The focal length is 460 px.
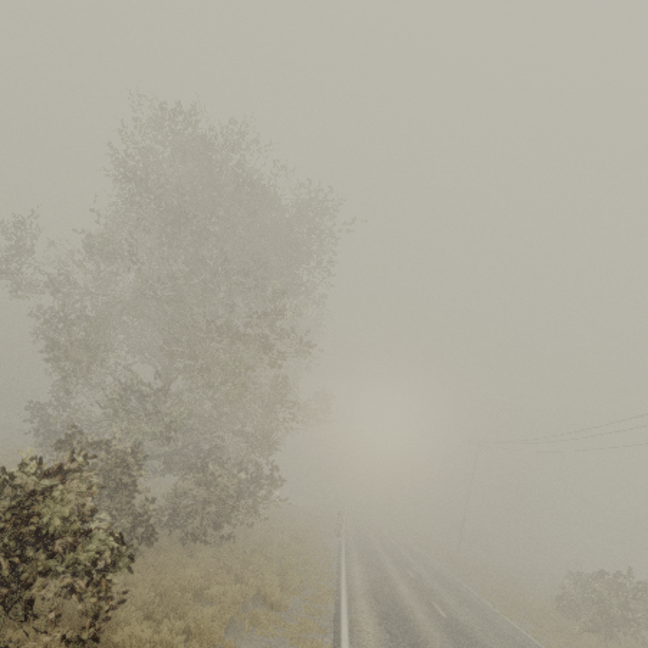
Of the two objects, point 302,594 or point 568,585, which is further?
point 568,585

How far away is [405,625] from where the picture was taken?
12793mm

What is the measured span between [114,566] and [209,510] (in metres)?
9.71

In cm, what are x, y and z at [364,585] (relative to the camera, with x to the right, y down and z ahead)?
(158, 1037, 1720)

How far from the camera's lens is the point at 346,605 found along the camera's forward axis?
1364 cm

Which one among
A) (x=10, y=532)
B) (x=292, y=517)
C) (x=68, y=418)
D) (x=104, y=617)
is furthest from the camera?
(x=292, y=517)

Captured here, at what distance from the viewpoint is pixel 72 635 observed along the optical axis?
6.49 meters

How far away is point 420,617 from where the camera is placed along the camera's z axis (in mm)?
14243

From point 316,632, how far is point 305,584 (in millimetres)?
5093

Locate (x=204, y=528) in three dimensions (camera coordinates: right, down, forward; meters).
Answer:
(-4.36, 7.50, 16.06)

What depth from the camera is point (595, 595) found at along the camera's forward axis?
19.2m

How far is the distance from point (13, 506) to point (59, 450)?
671 cm

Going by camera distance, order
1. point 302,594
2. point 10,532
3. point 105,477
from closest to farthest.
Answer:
1. point 10,532
2. point 105,477
3. point 302,594

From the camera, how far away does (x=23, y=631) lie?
20.3 feet

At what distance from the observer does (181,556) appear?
14.2 meters

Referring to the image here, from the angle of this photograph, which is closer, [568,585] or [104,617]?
[104,617]

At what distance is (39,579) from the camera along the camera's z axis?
8947 mm

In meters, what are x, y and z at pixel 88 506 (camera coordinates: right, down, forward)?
(-3.47, 2.71, 6.50)

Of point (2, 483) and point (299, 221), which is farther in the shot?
point (299, 221)

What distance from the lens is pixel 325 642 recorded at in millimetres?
10260

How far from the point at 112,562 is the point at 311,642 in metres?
5.76
